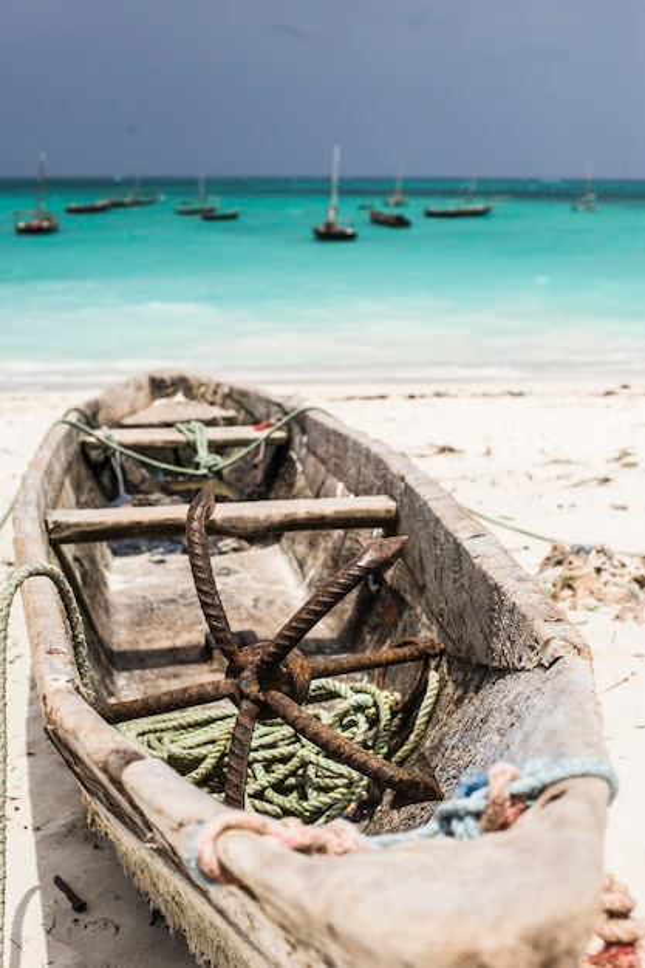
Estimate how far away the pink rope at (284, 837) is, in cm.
141.3
